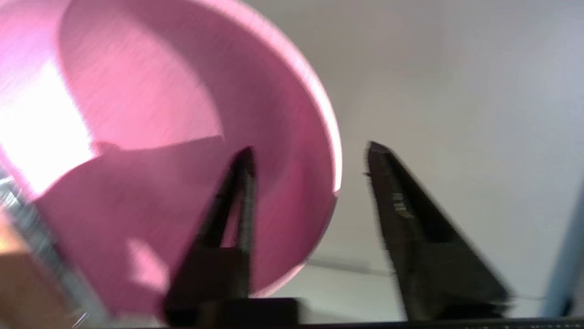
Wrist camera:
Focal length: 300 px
The distance between the lens and the spot at pixel (361, 177) is 21 centimetres.
